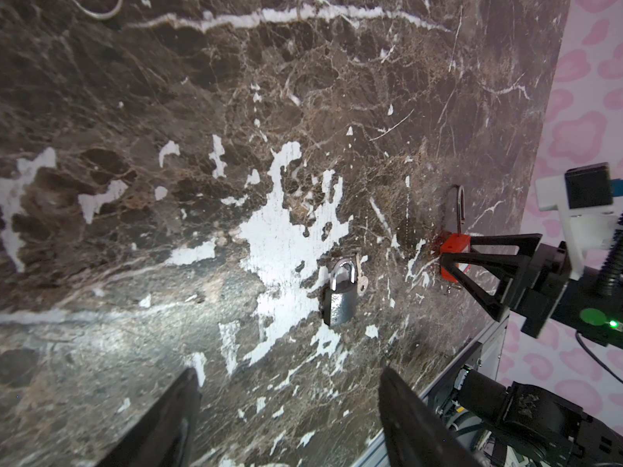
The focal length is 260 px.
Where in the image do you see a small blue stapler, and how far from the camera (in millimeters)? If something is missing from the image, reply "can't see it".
can't see it
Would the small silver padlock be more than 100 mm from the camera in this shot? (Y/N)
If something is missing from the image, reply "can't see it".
Y.
